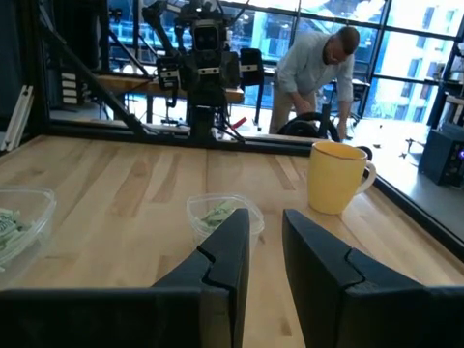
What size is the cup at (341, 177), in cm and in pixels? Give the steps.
Real span ≈ 11.6 cm
Edge pixels: (336, 214), (346, 145)
Span in pixels = √((346 − 336)² + (214 − 145)²) = 70 px
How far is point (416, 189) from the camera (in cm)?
305.4
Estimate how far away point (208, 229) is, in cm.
35.1
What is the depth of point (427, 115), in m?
4.734
